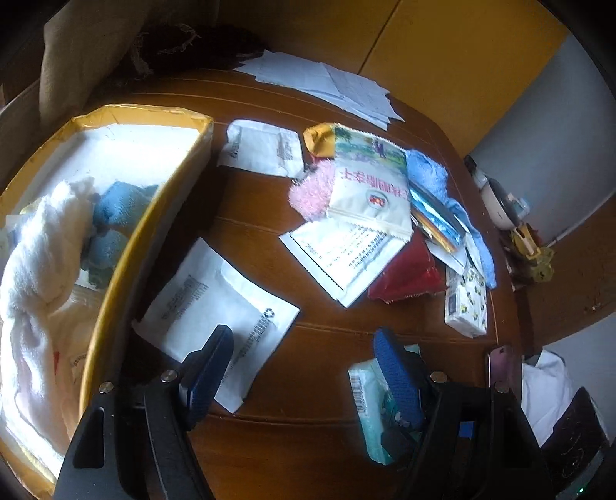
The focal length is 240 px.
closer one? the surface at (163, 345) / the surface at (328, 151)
the surface at (163, 345)

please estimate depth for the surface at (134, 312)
approx. 11.3 centimeters

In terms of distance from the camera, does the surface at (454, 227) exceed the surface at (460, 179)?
no

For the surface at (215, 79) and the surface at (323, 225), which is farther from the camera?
the surface at (215, 79)

